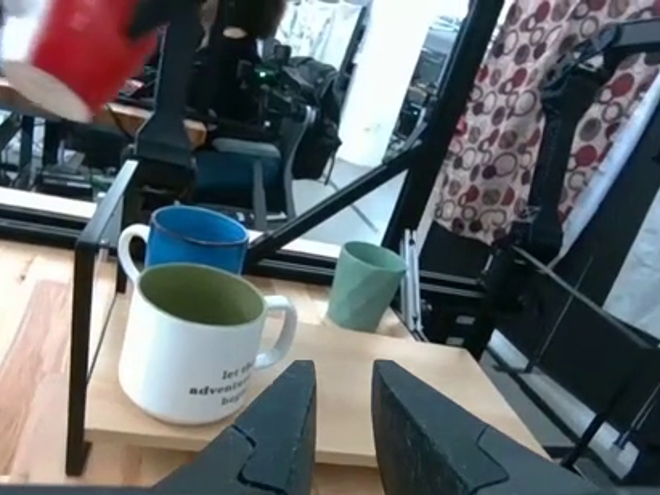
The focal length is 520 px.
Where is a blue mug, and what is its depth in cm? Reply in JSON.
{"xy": [211, 246], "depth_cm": 42.8}
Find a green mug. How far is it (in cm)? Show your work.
Position in the image: (371, 265)
Edges: (334, 278), (391, 297)
Size in pixels = √((391 - 334)² + (297 - 278)²) = 60 px
Real size ≈ 7.8 cm
Depth = focal length · real size / size in pixels = 520 · 7.8 / 60 = 67.6 cm
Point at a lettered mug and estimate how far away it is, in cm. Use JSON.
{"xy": [193, 355], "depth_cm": 34.8}
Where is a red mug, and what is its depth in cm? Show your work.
Position in the image: (71, 57)
Edges: (4, 61), (145, 61)
Size in pixels = 145 - 4 = 141 px
Real size ≈ 8.5 cm
Depth = focal length · real size / size in pixels = 520 · 8.5 / 141 = 31.3 cm
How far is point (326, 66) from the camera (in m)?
1.94
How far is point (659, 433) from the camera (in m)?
2.20
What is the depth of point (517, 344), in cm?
289.2
